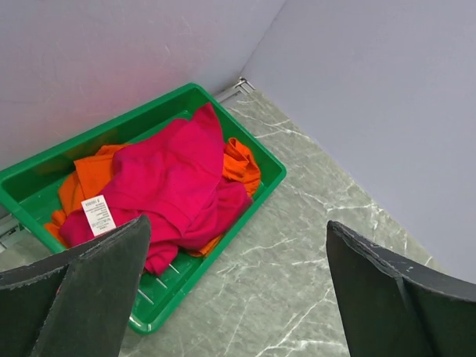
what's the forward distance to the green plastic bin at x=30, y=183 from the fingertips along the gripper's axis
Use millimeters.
159 millimeters
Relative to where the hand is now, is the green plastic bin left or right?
left
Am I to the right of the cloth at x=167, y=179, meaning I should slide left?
yes
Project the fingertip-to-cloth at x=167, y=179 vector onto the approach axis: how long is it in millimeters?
190 millimeters
